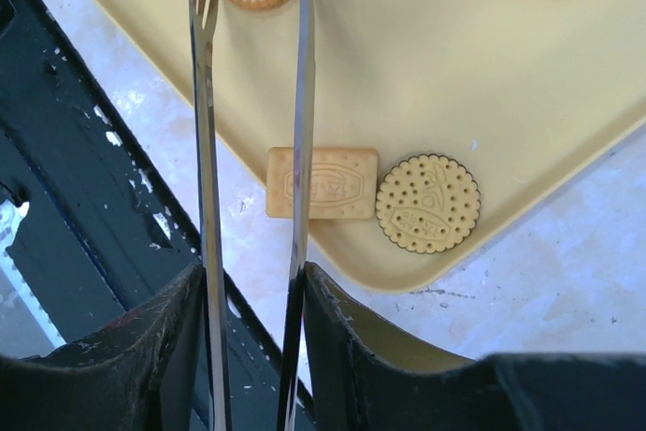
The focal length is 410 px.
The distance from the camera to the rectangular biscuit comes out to 20.2 cm.
